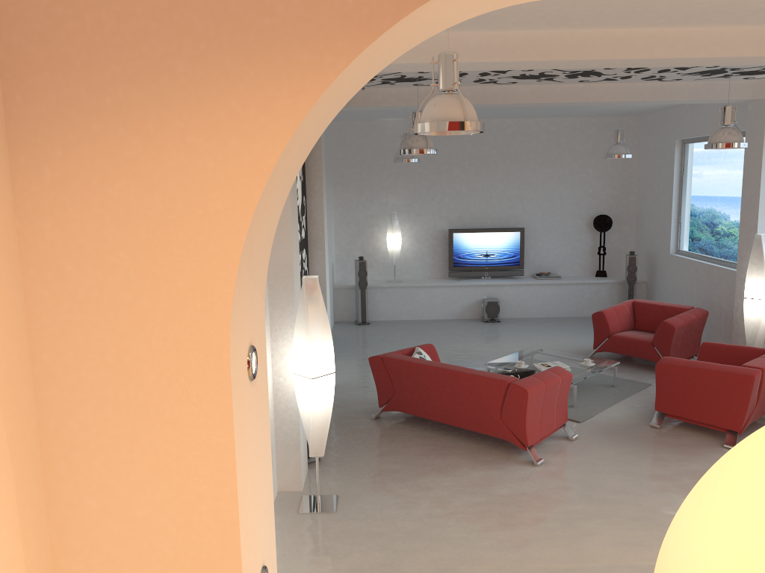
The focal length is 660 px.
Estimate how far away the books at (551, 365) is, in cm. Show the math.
Endpoints: (533, 365), (570, 366)
True size ≈ 42.5 cm
Size in pixels = √((570 − 533)² + (366 − 365)²) = 37 px
Distance = focal length × true size / size in pixels = 660 × 42.5 / 37 = 758.1 cm
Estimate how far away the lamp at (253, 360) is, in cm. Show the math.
Endpoints: (252, 345), (252, 380)
True size ≈ 10.3 cm
Size in pixels = 380 − 345 = 35 px
Distance = focal length × true size / size in pixels = 660 × 10.3 / 35 = 194.2 cm
